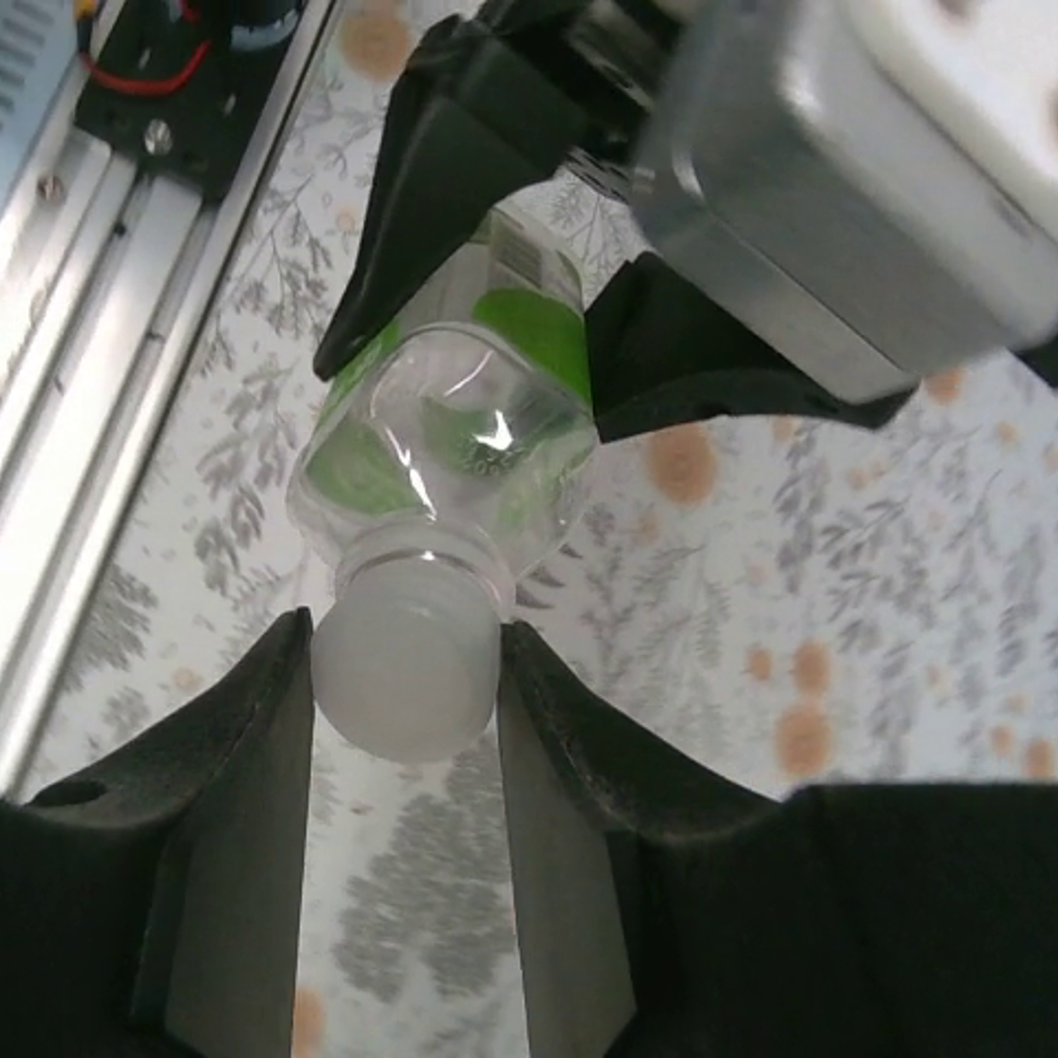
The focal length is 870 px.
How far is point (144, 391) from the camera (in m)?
0.373
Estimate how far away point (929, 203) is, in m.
0.079
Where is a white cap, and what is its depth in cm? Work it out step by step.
Pixel: (408, 638)
Edge pixels: (405, 558), (405, 761)
Span in pixels = 761 - 558 = 203 px
True span ~ 3.4 cm
Distance from the camera = focal length * true span / span in pixels = 870 * 3.4 / 203 = 14.6 cm
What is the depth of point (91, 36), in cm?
37.4
